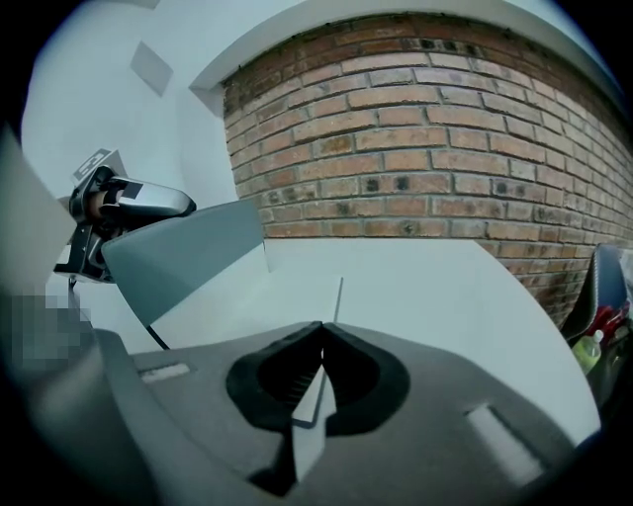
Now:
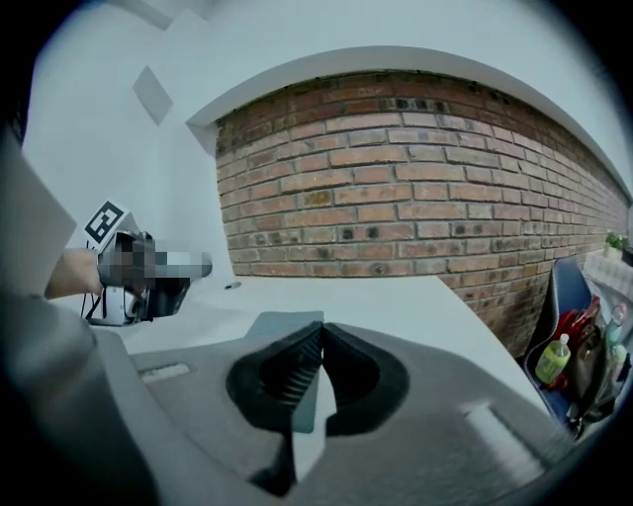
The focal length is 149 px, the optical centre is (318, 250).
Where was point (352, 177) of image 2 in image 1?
[376, 118]
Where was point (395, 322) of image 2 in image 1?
[430, 287]
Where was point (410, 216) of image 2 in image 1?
[447, 166]
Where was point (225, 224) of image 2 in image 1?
[236, 186]
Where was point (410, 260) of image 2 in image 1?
[446, 219]
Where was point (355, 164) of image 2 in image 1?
[379, 105]
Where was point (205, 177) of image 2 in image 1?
[213, 138]
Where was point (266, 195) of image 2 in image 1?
[278, 147]
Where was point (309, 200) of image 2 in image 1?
[326, 147]
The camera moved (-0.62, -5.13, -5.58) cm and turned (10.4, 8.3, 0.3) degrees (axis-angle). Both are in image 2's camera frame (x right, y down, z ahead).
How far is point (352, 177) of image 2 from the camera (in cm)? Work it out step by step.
Same point in image 1: (376, 118)
Lens distortion: too large to triangulate
Depth by eye ≈ 42.4 cm
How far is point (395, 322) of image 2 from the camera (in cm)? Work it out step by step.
Same point in image 1: (430, 287)
Lens distortion: too large to triangulate
Depth by eye ≈ 27.3 cm
